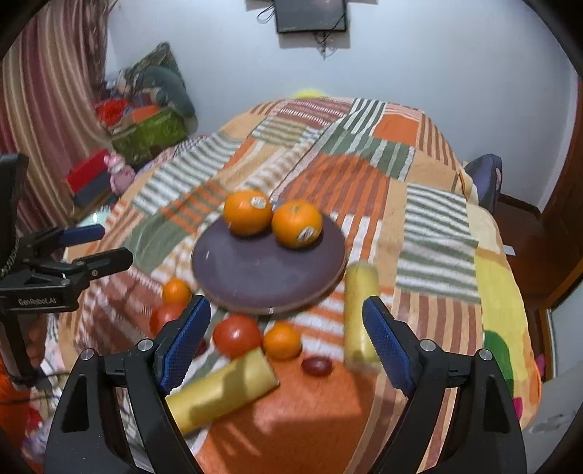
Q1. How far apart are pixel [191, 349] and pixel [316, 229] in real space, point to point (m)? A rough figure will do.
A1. about 0.21 m

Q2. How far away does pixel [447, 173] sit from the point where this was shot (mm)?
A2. about 407 mm

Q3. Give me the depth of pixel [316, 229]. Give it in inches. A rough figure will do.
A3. about 11 in

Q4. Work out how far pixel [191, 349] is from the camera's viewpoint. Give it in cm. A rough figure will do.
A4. about 8 cm

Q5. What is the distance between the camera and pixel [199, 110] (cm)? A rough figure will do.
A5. about 140 cm

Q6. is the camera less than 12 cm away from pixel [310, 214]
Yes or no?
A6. no

